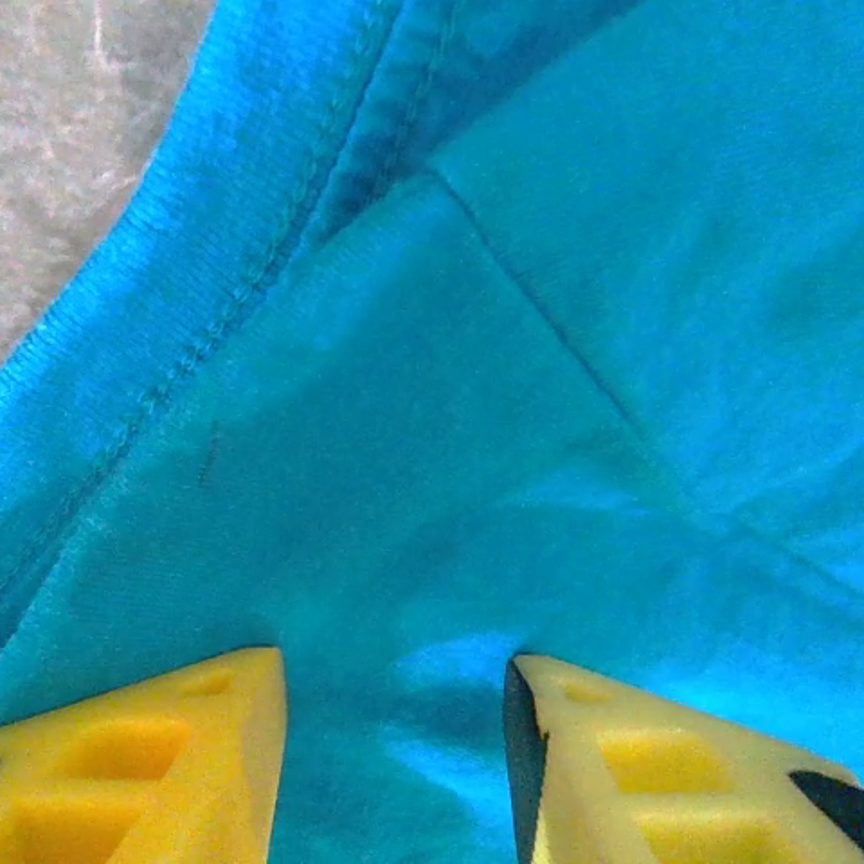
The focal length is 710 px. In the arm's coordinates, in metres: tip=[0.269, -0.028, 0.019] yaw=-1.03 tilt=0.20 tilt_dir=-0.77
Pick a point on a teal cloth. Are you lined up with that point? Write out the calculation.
Teal cloth: pixel (539, 328)
Spot straight below the gripper: (386, 671)
Error right in the picture ≈ 0.019 m
Error up in the picture ≈ 0.047 m
Picture right, in the arm's axes = (cos(yaw), sin(yaw)) = (cos(-1.03), sin(-1.03)) = (0.515, -0.857)
Picture up, in the arm's axes = (-sin(yaw), cos(yaw)) = (0.857, 0.515)
Move = error right · picture right + error up · picture up = 0.019 · (0.515, -0.857) + 0.047 · (0.857, 0.515) = (0.050, 0.008) m
Goal = tip + move = (0.269, -0.028) + (0.050, 0.008) = (0.319, -0.020) m
Length of the move = √(0.050² + 0.008²) = 0.051 m
Lined up (within 0.02 m)? 0.051 ≥ 0.02, so no
